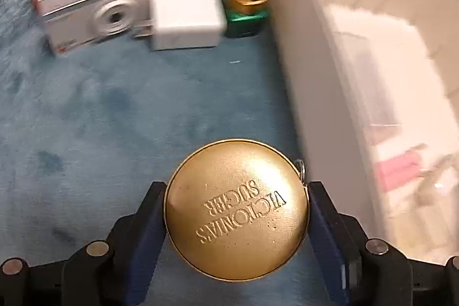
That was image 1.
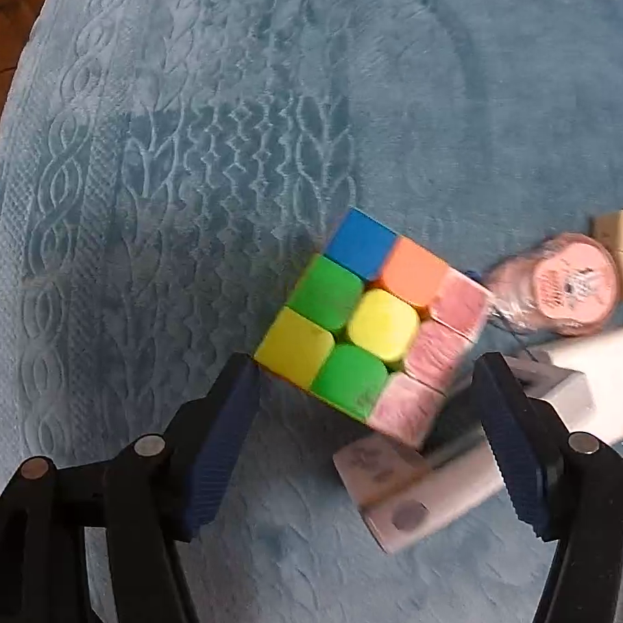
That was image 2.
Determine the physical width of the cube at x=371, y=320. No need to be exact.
It's about 2 cm across.

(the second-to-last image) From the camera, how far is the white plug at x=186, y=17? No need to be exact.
Maybe 24 cm.

